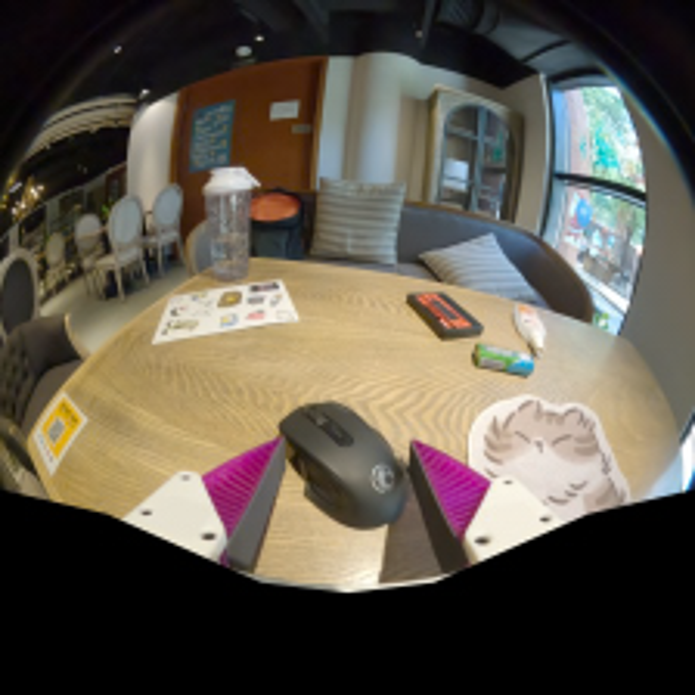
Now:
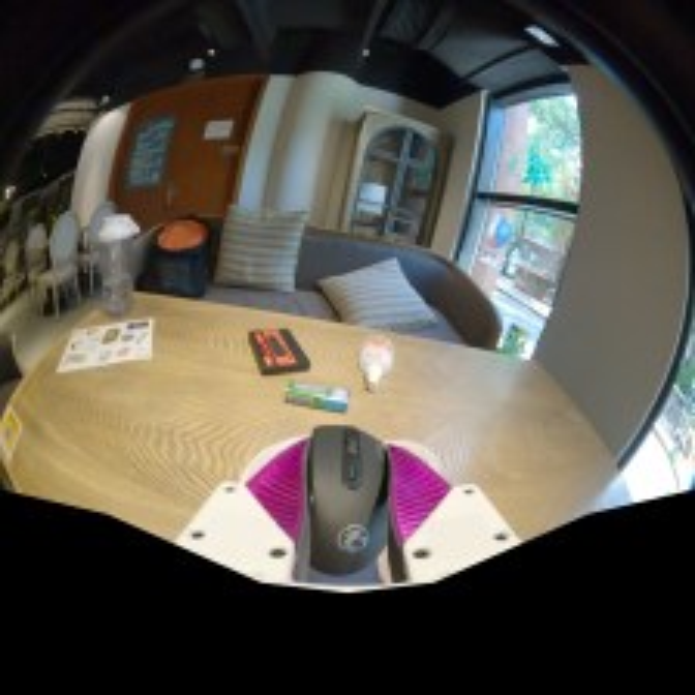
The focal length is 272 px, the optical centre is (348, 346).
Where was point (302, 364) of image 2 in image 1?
[476, 328]
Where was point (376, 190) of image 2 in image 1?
[458, 166]
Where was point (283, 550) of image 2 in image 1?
on the gripper
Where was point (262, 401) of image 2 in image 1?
[453, 365]
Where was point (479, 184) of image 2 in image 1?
[556, 164]
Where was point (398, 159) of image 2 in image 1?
[476, 137]
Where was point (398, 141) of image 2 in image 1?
[473, 118]
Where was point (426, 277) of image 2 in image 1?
[522, 254]
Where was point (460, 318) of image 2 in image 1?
[557, 296]
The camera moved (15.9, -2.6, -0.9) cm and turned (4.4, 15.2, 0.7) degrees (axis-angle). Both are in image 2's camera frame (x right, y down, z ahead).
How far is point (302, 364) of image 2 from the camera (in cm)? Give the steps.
In image 1: (476, 328)
Lens distortion: too large to triangulate
Estimated depth ~ 41.9 cm
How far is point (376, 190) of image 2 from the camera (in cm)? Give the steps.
In image 1: (458, 166)
Lens distortion: too large to triangulate
Estimated depth ~ 202.8 cm
